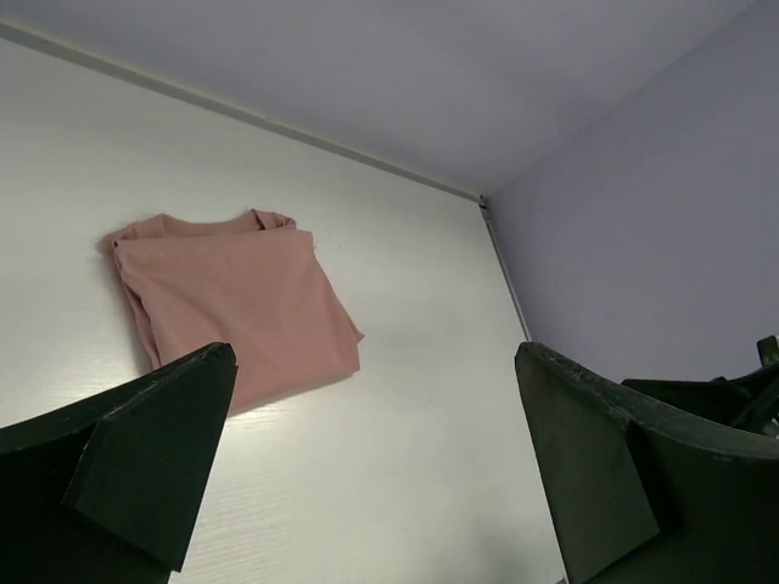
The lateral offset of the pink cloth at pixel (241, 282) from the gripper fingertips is 167 mm left.
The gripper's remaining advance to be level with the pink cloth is 278 mm.
